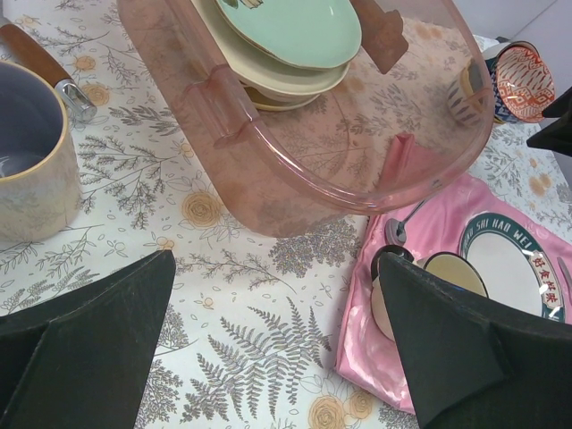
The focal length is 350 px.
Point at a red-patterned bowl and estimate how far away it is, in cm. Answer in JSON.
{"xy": [525, 84], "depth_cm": 55.2}
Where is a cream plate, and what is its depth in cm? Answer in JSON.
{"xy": [513, 265], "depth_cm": 50.9}
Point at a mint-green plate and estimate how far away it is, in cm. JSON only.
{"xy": [307, 33], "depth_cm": 40.6}
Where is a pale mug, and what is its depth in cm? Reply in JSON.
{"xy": [40, 194], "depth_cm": 22.6}
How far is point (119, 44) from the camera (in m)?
0.386
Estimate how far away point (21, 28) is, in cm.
34.8
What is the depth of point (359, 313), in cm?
35.8
